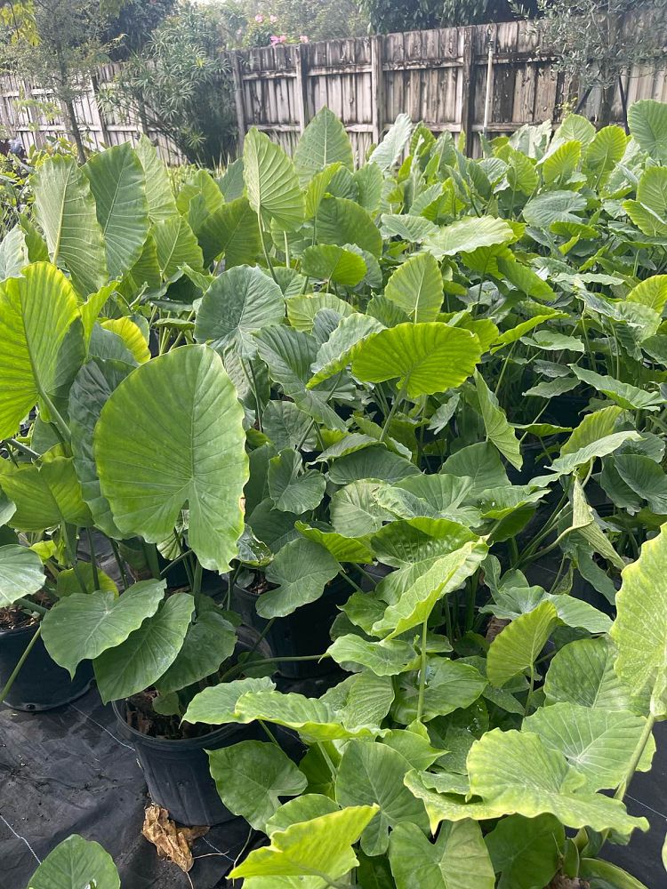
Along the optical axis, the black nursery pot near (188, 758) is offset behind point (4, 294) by 1.5 feet.
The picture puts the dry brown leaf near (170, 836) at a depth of 6.7 feet.
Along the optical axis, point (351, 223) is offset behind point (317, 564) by 2.0 feet.
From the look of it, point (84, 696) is 8.2 feet from the camera.
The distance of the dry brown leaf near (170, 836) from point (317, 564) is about 2.2 feet.
